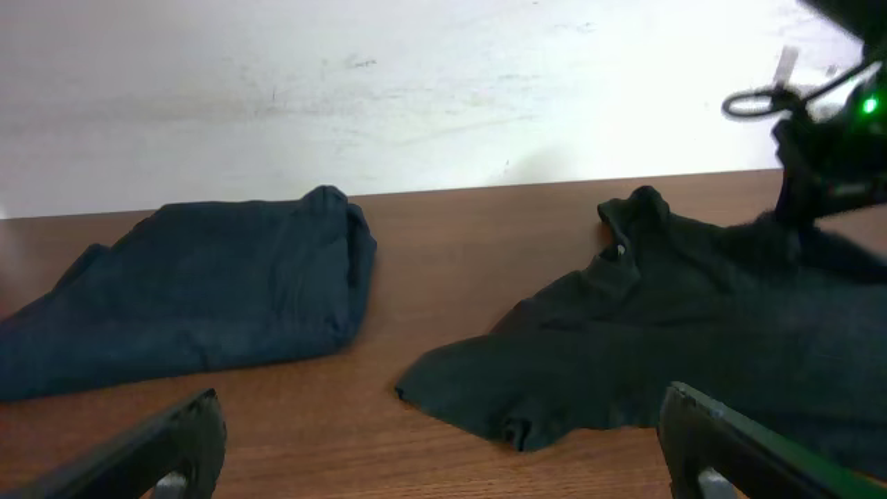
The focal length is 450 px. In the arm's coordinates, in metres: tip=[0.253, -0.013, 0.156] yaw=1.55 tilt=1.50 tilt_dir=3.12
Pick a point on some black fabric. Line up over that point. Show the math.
Black fabric: at (229, 289)
Spot straight below the gripper: below the image
Offset right in the image ≈ -0.182 m
Offset up in the image ≈ 0.237 m
Image right, in the arm's axes = (cos(yaw), sin(yaw)) = (cos(1.55), sin(1.55)) = (0.021, 1.000)
Image up, in the arm's axes = (-sin(yaw), cos(yaw)) = (-1.000, 0.021)
Move = offset right · image right + offset up · image up = -0.182 · (0.021, 1.000) + 0.237 · (-1.000, 0.021) = (-0.241, -0.177) m
Goal = tip + move = (0.253, -0.013) + (-0.241, -0.177) = (0.012, -0.190) m
Length of the move = √((-0.241)² + (-0.177)²) = 0.299 m
Lined up before the move (within 0.02 m)? 0.299 ≥ 0.02, so no
